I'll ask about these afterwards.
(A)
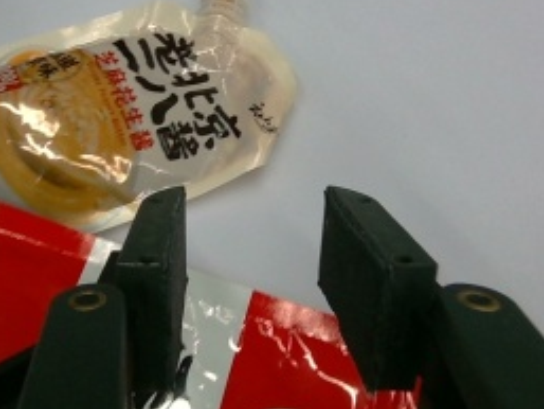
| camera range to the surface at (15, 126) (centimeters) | 15.3 |
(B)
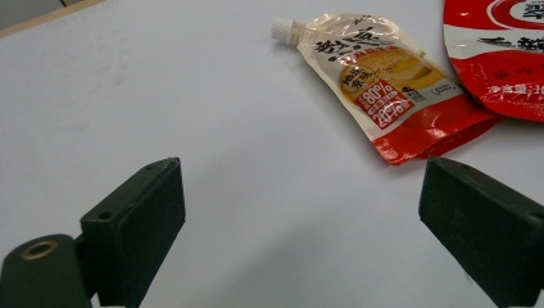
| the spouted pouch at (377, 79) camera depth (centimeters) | 18.3 |
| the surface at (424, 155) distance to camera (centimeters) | 16.1 |
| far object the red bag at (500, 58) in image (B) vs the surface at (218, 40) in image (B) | surface at (218, 40) in image (B) |
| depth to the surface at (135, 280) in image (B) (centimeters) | 6.7 |
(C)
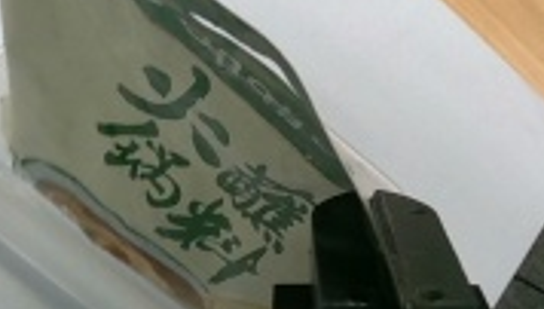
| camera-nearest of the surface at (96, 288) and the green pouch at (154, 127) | green pouch at (154, 127) |
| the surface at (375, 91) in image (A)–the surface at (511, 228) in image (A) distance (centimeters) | 8.2 |
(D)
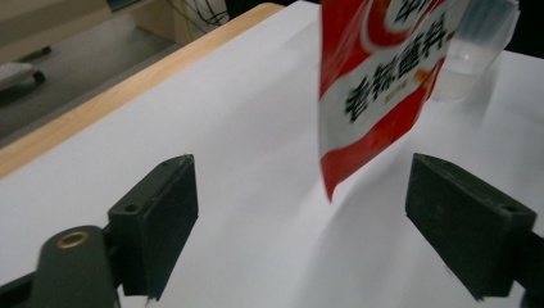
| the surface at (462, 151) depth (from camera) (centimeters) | 32.1 |
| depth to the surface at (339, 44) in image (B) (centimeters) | 22.5 |
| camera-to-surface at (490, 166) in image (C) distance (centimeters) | 31.6 |
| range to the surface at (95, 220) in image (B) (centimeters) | 6.0 |
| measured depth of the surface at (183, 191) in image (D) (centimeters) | 8.5 |
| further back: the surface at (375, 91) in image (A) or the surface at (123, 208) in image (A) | surface at (375, 91) in image (A) |
